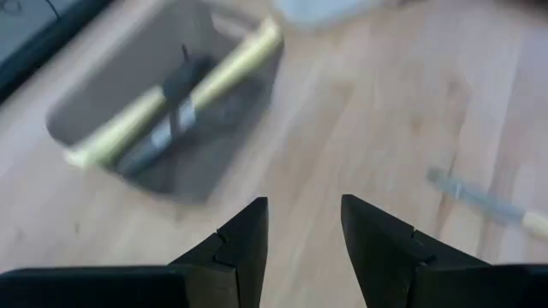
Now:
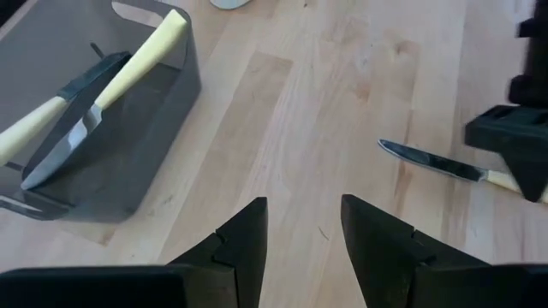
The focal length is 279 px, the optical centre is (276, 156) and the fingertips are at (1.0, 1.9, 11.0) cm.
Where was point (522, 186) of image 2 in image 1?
out of view
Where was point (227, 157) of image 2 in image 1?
[288, 167]
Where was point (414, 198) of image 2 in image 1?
[452, 228]
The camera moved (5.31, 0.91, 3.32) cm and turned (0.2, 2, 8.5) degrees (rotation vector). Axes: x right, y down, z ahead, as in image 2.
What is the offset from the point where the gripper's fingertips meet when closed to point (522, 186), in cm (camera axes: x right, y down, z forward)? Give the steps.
Same point in image 1: out of view, so can't triangulate
Estimated depth ≈ 22.9 cm
Right of the camera ≈ 20.6 cm
Down from the camera ≈ 2.4 cm
Offset = (right, down, depth) - fingertips = (20.6, 2.4, 22.9) - (1.0, 1.9, 11.0) = (19.6, 0.5, 11.9) cm
Would the fingertips close on that exact spot? no
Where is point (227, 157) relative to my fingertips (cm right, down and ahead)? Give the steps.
Same point in image 1: (288, 167)
Lens distortion: small
Without the rotation = (288, 167) rotated by (-0.2, -2, -8.5) degrees = (280, 167)
Parallax in x = 280 - 227 = 53 px
Pixels from centre = 280 - 276 = 4 px
Depth = (focal length · move right - pixels from centre · move ahead) / parallax = (279 · 5.31 - 4 · 3.32) / 53 = (1481.49 - 13.28) / 53 = 1468.21 / 53 = 27.7 cm
Right of the camera = (x - centre x) · depth / focal length = (227 - 276) · 27.7 / 279 = -4.9 cm
Down from the camera = (y - centre y) · depth / focal length = (157 - 156) · 27.7 / 279 = 0.1 cm
Offset = (right, down, depth) - fingertips = (-4.9, 0.1, 27.7) - (1.0, 1.9, 11.0) = (-5.9, -1.8, 16.7) cm
Would the fingertips close on that exact spot? no
